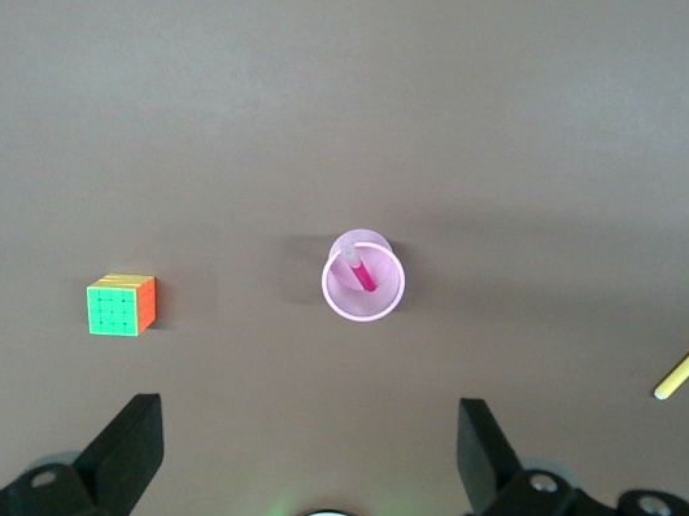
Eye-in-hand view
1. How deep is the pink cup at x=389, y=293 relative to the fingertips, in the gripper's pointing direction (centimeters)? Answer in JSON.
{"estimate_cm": 40.2}
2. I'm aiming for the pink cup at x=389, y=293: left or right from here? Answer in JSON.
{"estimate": "right"}
